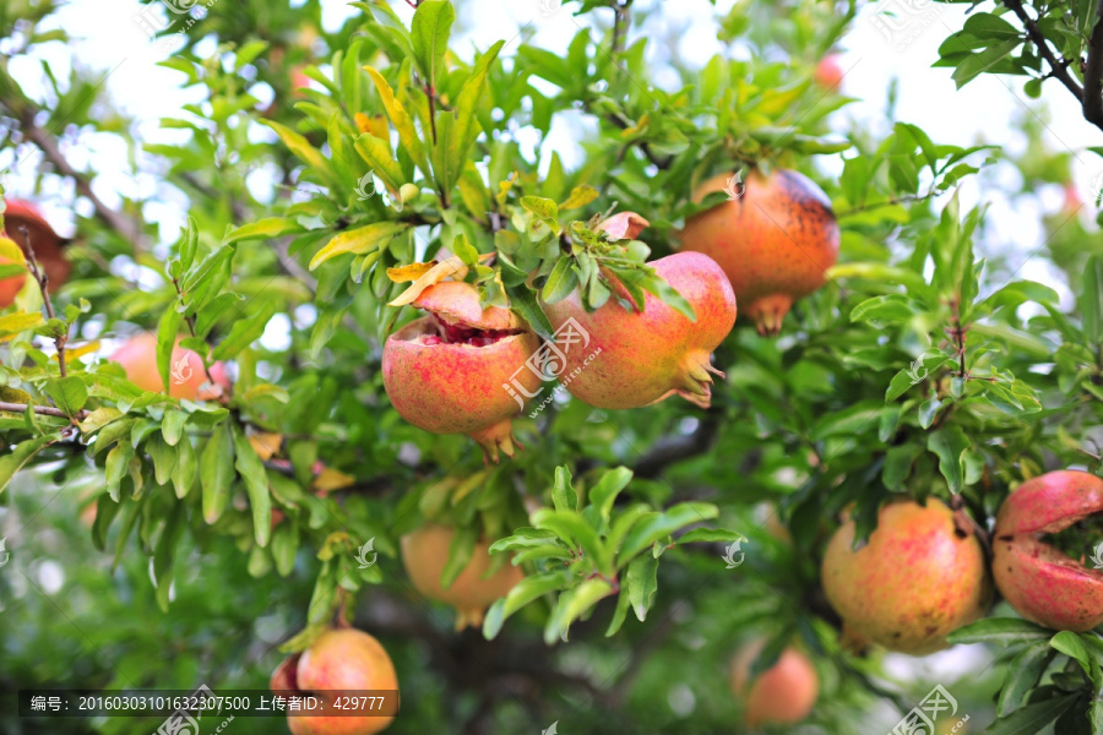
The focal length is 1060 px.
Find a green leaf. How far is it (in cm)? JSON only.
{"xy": [254, 485], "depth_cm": 48.3}
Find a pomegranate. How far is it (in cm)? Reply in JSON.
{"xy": [650, 341], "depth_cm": 42.4}
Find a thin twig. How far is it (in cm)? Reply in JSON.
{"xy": [44, 294], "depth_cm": 45.4}
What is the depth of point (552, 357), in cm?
44.2
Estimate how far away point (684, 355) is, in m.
0.437
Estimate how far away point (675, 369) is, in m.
0.438
